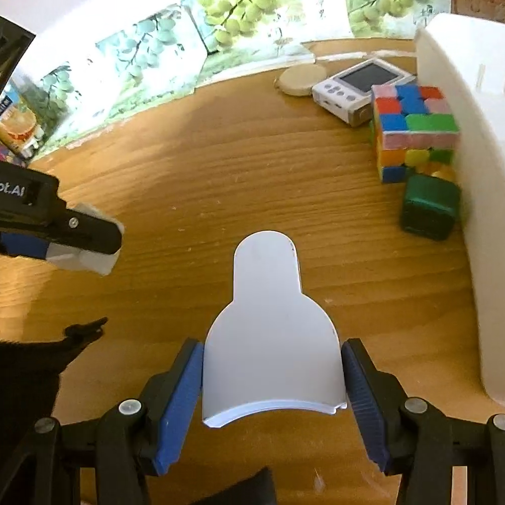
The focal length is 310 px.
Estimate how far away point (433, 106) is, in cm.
17.3
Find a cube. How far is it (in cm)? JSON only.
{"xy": [429, 213], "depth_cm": 17.0}
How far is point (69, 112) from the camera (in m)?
0.428
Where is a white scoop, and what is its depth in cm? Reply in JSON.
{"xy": [273, 344], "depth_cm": 10.5}
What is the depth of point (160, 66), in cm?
37.7
